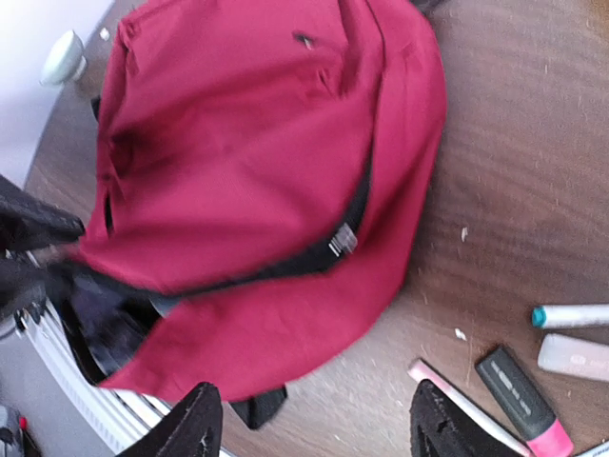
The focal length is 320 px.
Align with the red fabric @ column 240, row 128: left or right?
Left

how far ahead along the gripper direction is the red fabric
I need it in inches. Round it. Spell it out.
Seven inches

